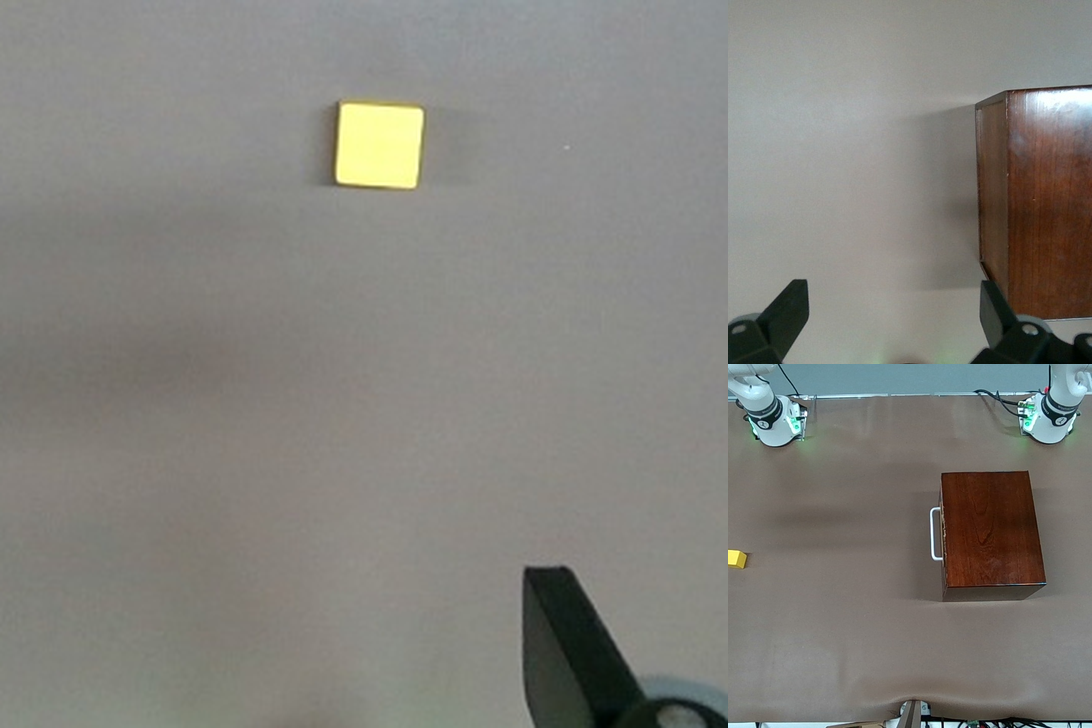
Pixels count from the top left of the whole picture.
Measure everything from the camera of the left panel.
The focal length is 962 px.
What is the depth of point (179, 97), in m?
0.629
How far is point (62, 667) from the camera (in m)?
0.714
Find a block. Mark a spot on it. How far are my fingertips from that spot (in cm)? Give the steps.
Where the fingertips would meet: at (242, 588), depth ≈ 16.4 cm
Block: at (380, 149), depth ≈ 59.1 cm
Forward = object depth - fingertip depth = 59.1 - 16.4 = 42.7 cm
Right of the fingertips ≈ 5.7 cm
Down from the fingertips ≈ -11.5 cm
Straight-line distance = √(forward² + right² + down²) = √(42.7² + 5.7² + (-11.5)²) = 44.6 cm
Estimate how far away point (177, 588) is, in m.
0.700
